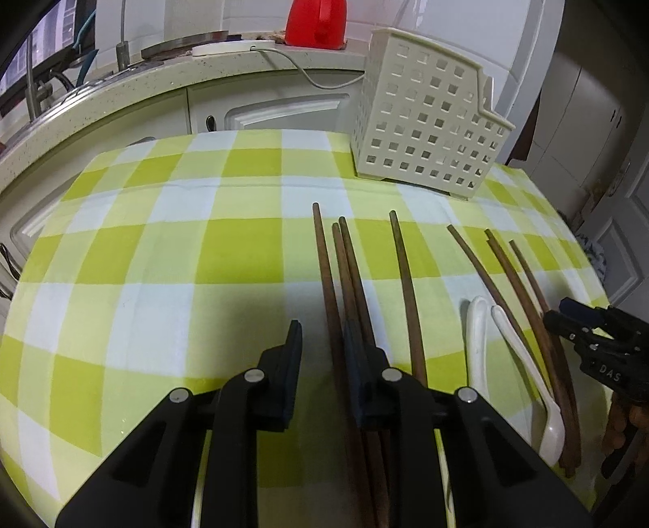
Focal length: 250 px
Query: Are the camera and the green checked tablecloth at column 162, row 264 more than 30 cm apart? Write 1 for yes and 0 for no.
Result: 0
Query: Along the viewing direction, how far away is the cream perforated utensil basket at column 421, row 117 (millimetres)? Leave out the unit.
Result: 175
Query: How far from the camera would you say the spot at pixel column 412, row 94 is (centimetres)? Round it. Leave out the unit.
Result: 16
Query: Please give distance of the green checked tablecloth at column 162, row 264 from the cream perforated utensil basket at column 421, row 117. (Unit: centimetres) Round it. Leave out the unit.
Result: 23
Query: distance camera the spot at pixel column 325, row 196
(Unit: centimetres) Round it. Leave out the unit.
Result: 21
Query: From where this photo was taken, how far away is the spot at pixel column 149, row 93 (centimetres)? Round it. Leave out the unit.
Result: 21
